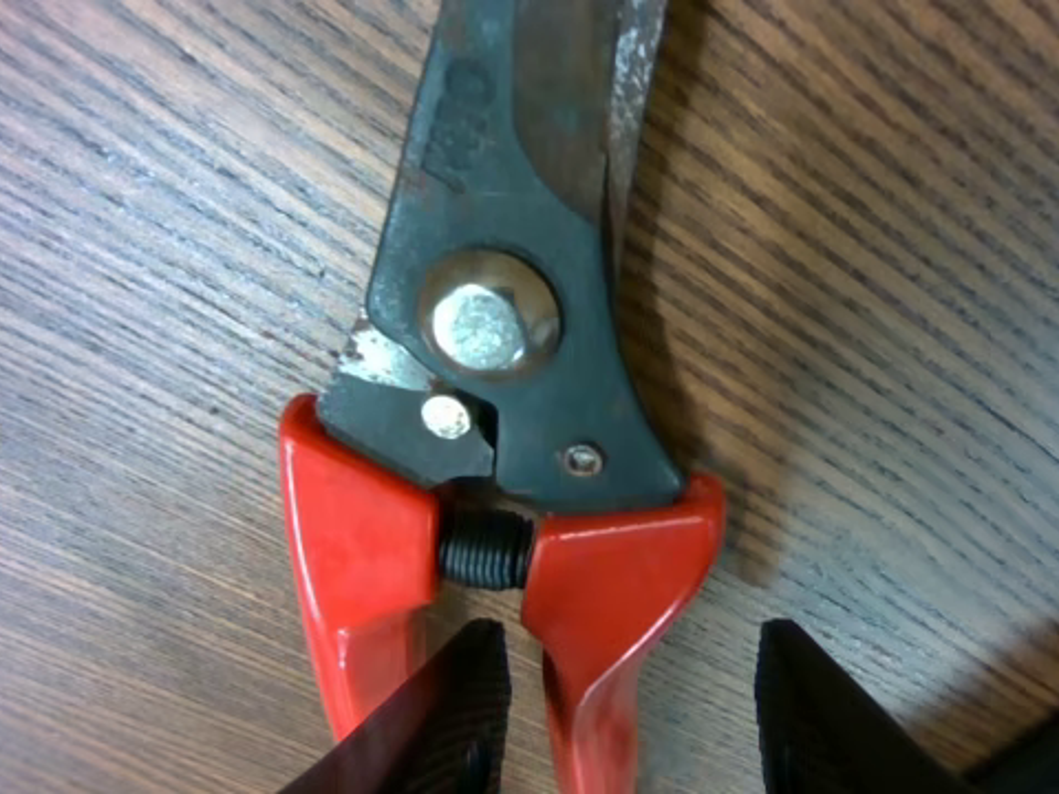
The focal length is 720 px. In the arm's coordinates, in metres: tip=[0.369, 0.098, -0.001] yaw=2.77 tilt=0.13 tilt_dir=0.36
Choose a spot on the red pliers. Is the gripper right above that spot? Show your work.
Red pliers: pixel (477, 470)
Going straight down, the gripper lands at: (631, 652)
Error right in the picture ≈ -0.016 m
Error up in the picture ≈ 0.032 m
Picture right, in the arm's axes = (cos(yaw), sin(yaw)) = (cos(2.77), sin(2.77)) = (-0.932, 0.363)
Picture up, in the arm's axes = (-sin(yaw), cos(yaw)) = (-0.363, -0.932)
Move = error right × picture right + error up × picture up = -0.016 × (-0.932, 0.363) + 0.032 × (-0.363, -0.932) = (0.003, -0.036) m
Target = tip + move = (0.369, 0.098) + (0.003, -0.036) = (0.372, 0.062) m
Length of the move = √(0.003² + (-0.036)²) = 0.036 m
Lined up (within 0.02 m)? 0.036 ≥ 0.02, so no
